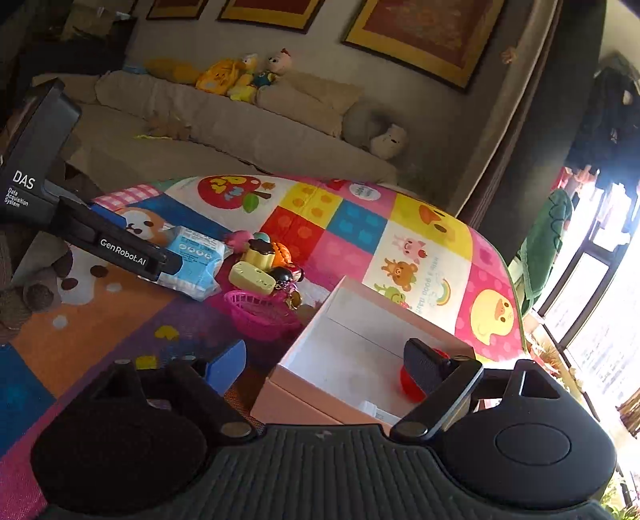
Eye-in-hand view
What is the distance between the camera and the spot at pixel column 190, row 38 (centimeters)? ~141.8 cm
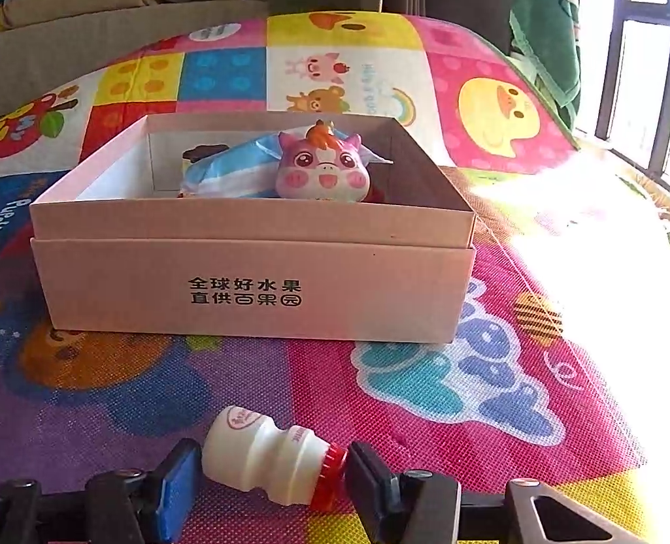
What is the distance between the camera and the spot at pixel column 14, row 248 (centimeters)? ~29.4 cm
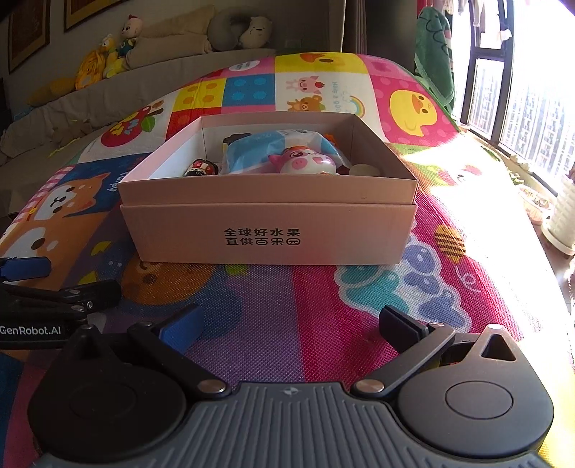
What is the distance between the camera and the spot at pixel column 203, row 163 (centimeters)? ~26.2 cm
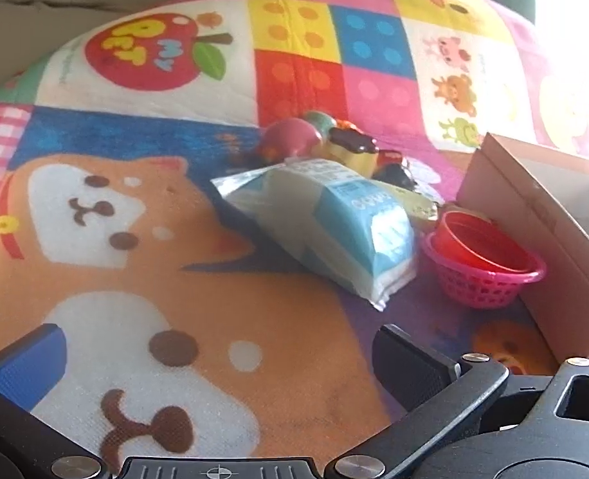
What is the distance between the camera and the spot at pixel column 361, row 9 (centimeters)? ~53.7 cm
